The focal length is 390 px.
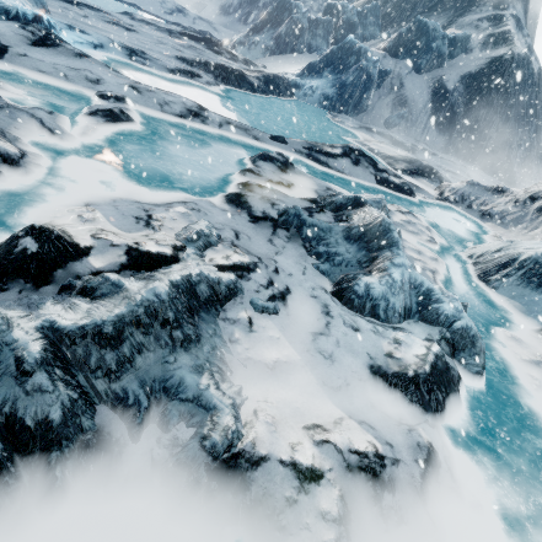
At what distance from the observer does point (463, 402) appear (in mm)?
6055

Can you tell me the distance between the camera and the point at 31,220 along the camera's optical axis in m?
5.76

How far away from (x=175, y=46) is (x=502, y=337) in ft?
99.1

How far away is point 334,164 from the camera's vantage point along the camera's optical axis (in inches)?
605

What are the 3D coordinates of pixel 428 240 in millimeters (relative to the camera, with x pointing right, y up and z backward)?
(4783, 951, -11899)

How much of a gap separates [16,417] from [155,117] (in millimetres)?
11441

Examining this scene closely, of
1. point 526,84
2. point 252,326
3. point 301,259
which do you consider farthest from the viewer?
point 526,84

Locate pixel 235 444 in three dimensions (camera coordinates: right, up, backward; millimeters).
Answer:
(-333, -1624, -3748)

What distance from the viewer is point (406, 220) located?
12445mm

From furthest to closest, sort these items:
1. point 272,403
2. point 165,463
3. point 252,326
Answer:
point 252,326
point 272,403
point 165,463

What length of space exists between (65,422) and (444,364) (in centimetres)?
508

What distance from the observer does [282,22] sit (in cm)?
4409

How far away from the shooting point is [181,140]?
12.0 metres

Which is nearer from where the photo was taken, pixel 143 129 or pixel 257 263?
pixel 257 263

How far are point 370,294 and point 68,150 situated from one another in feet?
22.5

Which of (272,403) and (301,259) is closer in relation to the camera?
(272,403)

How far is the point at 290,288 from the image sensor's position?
6579 millimetres

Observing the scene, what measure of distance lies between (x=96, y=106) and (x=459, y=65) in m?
39.5

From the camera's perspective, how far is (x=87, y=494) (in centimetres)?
324

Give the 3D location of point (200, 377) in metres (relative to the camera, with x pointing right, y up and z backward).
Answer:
(-0.75, -1.14, -4.25)

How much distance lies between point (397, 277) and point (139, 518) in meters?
5.40

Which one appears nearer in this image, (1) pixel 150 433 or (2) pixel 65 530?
(2) pixel 65 530

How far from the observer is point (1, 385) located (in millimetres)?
3208
